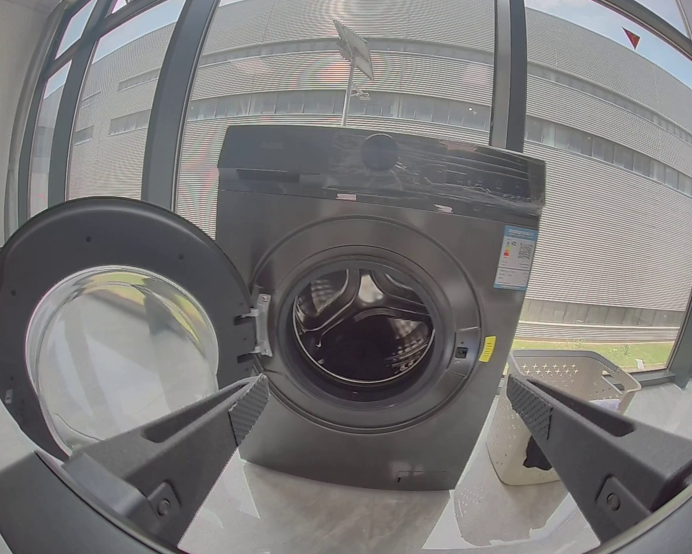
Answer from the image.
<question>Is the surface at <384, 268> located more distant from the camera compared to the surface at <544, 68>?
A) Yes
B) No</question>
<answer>B</answer>
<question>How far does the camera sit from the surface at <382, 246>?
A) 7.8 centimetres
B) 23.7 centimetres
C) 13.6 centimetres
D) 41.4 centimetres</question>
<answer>D</answer>
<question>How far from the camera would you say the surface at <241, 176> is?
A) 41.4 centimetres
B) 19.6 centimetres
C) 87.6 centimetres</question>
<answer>A</answer>
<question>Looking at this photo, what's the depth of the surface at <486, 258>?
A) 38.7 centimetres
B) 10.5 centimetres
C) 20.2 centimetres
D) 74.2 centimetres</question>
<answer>A</answer>
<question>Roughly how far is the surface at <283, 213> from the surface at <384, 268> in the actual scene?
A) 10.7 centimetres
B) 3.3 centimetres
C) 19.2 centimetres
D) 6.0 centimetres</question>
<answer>C</answer>
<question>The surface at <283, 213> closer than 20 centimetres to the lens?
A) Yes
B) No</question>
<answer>B</answer>
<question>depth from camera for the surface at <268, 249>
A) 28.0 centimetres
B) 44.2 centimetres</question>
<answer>B</answer>
